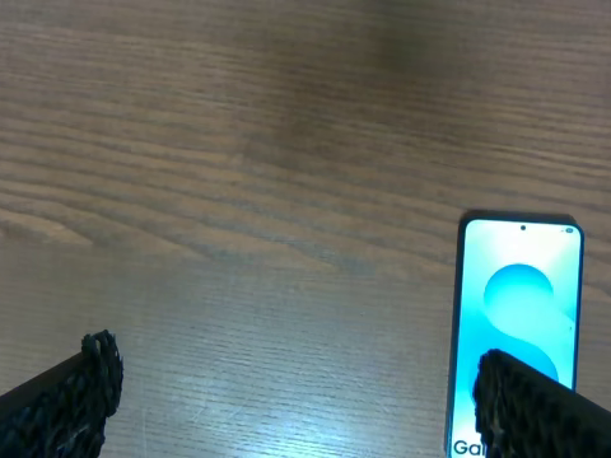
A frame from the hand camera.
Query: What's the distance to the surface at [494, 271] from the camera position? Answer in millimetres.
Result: Somewhere near 260 millimetres.
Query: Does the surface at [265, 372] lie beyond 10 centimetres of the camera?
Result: Yes.
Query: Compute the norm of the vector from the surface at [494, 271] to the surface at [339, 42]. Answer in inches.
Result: Just about 7.0 inches.
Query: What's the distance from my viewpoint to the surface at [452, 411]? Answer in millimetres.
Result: 261 millimetres or so.
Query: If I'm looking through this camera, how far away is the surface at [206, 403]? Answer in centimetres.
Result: The surface at [206, 403] sits about 26.6 centimetres away.
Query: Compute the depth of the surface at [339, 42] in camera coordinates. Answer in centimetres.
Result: Estimated at 27.1 centimetres.
